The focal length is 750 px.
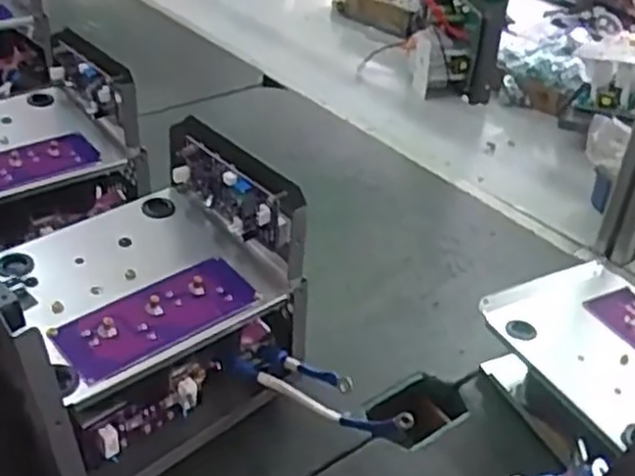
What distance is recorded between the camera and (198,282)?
20.76 inches

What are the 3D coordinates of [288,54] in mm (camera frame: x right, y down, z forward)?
(-50, -317, 1286)

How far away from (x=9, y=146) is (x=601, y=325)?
543 millimetres

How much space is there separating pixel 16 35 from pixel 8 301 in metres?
0.73

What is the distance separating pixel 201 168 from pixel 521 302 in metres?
0.29

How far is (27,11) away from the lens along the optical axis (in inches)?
39.53

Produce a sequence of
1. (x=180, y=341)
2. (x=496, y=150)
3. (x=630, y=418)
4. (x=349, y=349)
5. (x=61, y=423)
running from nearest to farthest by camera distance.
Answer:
1. (x=61, y=423)
2. (x=180, y=341)
3. (x=630, y=418)
4. (x=349, y=349)
5. (x=496, y=150)

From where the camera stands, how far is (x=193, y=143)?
56.6 cm

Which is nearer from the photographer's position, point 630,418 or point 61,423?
point 61,423

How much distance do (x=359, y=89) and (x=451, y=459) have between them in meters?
0.73

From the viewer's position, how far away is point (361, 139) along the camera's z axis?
989 millimetres

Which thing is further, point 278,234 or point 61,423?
point 278,234

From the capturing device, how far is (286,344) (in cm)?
59.8

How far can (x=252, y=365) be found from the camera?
0.59 meters

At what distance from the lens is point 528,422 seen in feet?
1.99

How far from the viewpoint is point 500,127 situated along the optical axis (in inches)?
43.22

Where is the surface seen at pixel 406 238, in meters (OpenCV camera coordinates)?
(0.096, 0.000, 0.810)

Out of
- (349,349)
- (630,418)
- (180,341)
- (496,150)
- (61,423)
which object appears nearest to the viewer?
(61,423)

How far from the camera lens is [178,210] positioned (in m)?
0.61

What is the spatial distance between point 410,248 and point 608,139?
0.878ft

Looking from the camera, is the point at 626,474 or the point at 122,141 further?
the point at 122,141

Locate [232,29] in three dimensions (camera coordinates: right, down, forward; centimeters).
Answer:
(-15.4, -37.7, 134.4)

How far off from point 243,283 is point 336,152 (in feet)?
1.45
